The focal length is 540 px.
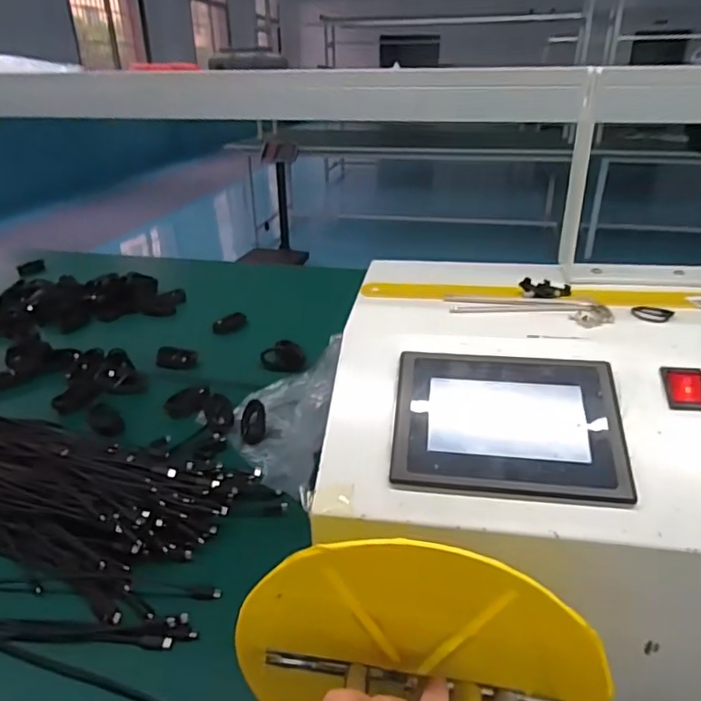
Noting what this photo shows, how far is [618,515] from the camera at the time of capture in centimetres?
30.3

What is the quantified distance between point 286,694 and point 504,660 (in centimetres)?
14.0

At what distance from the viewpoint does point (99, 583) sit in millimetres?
524

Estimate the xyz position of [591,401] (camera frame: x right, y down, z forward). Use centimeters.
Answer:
(15.3, 3.3, 34.2)

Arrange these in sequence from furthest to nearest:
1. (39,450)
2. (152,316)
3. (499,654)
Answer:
1. (152,316)
2. (39,450)
3. (499,654)

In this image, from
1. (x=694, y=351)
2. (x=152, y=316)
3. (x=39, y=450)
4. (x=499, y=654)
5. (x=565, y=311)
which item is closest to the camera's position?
(x=499, y=654)

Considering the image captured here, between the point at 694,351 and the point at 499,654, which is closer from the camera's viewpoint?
the point at 499,654

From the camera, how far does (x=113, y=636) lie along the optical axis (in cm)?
48.6

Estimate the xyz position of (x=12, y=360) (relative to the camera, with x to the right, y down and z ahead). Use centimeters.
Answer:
(-57.6, 1.8, 92.0)

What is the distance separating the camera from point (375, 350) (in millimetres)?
384

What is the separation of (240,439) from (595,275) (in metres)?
0.492

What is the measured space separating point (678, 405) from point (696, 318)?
3.80 inches

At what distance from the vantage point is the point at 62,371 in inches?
34.70

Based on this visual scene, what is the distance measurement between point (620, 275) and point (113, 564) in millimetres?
560

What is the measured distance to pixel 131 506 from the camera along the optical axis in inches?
22.35

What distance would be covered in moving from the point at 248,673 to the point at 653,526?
0.812ft

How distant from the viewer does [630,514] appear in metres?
0.303

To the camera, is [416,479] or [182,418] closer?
[416,479]

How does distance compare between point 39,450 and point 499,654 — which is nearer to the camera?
point 499,654

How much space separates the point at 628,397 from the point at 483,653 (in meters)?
0.181

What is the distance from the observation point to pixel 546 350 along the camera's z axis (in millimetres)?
372

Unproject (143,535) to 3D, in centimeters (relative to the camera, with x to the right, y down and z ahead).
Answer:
(-21.3, 19.1, 55.8)

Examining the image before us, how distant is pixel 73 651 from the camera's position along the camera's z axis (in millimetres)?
484
